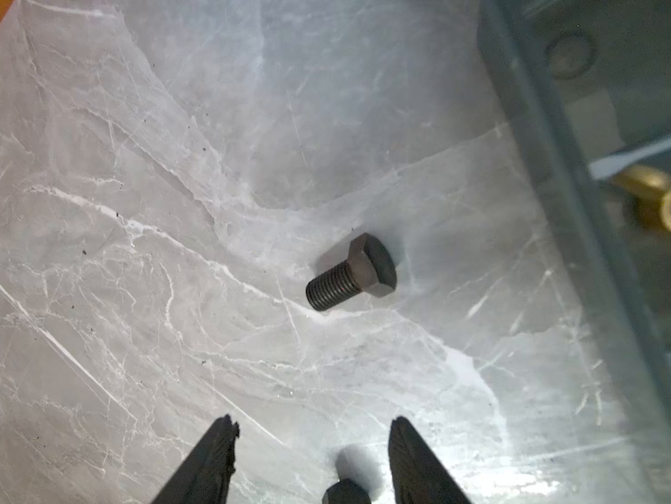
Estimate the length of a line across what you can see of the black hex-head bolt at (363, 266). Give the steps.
Actual span ≈ 3.8 cm
Opposite edges: (312, 279), (392, 260)
Apparent span = √((392 − 312)² + (279 − 260)²) = 82 px
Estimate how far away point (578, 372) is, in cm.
11.8
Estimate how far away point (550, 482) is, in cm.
12.5
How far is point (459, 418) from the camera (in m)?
0.137
